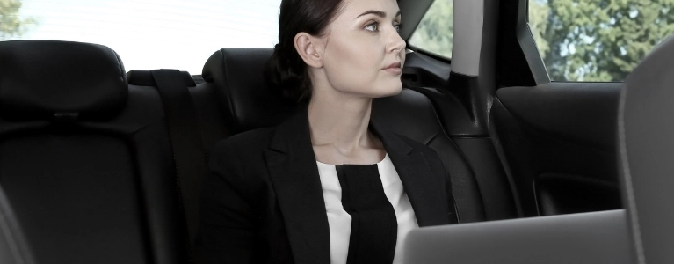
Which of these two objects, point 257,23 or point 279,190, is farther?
point 257,23

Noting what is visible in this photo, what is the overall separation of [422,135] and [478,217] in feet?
0.79

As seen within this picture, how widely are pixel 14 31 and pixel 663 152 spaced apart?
2.55 m

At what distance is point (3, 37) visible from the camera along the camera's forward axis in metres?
2.80

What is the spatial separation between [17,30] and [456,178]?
1.49 meters

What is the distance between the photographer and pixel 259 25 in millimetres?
3010

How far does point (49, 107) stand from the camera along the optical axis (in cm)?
187

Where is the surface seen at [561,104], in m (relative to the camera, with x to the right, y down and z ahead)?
(0.50, -0.06, 1.97)

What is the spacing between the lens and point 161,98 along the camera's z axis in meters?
2.04

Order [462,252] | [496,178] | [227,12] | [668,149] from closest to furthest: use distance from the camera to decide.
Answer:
[668,149], [462,252], [496,178], [227,12]

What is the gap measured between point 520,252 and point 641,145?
15 cm

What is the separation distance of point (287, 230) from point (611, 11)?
2.66ft

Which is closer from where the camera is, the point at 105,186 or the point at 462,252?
the point at 462,252

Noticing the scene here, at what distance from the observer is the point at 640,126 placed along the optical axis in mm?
557

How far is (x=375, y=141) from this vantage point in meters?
2.03

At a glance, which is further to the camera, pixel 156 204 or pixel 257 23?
pixel 257 23

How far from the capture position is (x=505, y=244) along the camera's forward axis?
68cm

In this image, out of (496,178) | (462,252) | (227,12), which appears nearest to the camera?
(462,252)

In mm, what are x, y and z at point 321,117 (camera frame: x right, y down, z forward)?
(-34, -32, 1955)

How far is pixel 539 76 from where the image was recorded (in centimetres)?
214

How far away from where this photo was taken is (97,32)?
2836 millimetres

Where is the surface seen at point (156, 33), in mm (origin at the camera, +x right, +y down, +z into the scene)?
(-581, -317, 2901)

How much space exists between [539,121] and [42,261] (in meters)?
1.12
